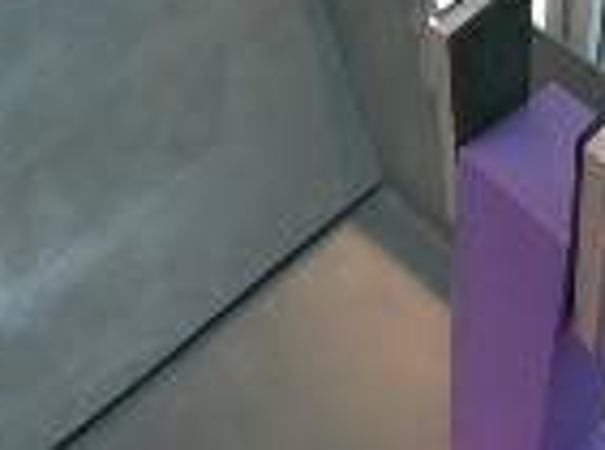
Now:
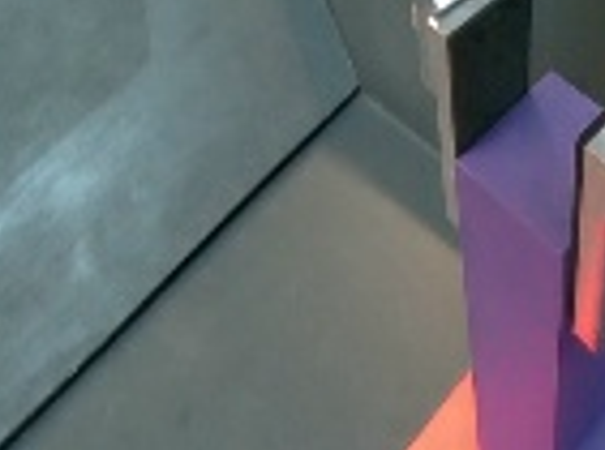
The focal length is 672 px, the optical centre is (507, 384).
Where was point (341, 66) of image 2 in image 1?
[368, 162]
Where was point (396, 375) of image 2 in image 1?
[417, 405]
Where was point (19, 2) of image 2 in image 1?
[128, 78]
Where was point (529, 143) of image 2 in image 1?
moved
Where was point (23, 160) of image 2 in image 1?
[120, 201]
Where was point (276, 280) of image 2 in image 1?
[317, 323]
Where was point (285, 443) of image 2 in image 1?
[329, 448]
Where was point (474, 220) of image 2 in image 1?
moved
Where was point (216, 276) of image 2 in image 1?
[265, 313]
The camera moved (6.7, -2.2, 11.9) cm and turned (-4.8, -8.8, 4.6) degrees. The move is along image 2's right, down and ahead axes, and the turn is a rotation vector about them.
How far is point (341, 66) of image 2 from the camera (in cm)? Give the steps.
In image 1: (368, 162)
Lens distortion: small, but non-square pixels can throw off triangulation
Depth: about 44.4 cm
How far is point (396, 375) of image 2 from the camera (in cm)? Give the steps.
In image 1: (417, 405)
Lens distortion: small
Without the rotation = (417, 405) rotated by (4.8, 8.8, -4.6) degrees = (520, 352)
Parallax in x = 520 - 396 = 124 px
Pixels from centre = 520 - 507 = 13 px
Depth = (focal length * move right - pixels from centre * move ahead) / parallax = (672 * 6.7 - 13 * 11.9) / 124 = (4502.4 - 154.7) / 124 = 4347.7 / 124 = 35.1 cm
